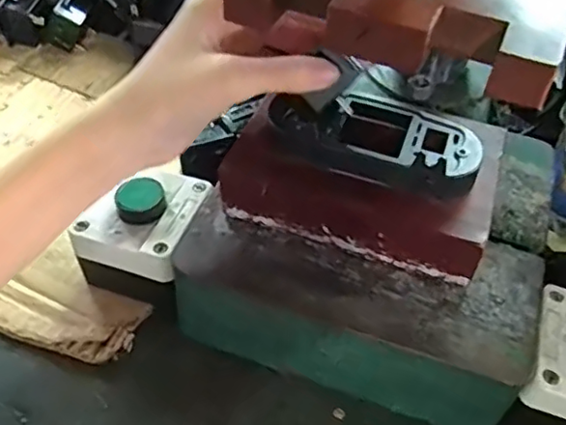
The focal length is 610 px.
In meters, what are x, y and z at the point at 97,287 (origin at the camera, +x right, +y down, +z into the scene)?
(-0.119, 0.048, 0.386)

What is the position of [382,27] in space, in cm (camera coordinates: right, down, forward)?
(4.0, -7.4, 24.3)

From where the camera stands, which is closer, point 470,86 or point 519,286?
point 519,286

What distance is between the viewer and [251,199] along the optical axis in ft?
1.093

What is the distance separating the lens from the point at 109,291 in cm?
38.4

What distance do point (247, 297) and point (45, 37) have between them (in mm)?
335

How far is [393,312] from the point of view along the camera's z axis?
31.1 cm

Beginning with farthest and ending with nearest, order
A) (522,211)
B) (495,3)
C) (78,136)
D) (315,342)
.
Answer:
(522,211) > (315,342) > (78,136) > (495,3)

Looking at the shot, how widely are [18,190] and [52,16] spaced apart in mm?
292

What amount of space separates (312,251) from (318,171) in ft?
0.146

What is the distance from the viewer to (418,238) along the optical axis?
318 millimetres

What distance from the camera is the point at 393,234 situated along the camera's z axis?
0.322 m

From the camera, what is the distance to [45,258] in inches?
15.44

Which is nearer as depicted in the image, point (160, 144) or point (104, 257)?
point (160, 144)

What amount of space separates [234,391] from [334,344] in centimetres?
7.2

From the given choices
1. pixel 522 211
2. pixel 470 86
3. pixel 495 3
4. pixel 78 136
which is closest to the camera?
pixel 495 3

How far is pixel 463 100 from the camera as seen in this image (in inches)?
17.18

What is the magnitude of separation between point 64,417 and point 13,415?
27mm

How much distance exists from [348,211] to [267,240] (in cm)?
4.9

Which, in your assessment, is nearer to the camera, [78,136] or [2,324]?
[78,136]

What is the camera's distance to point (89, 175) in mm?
285

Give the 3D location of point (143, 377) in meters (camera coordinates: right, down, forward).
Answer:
(-0.081, 0.096, 0.353)

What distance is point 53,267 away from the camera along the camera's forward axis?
0.391 metres
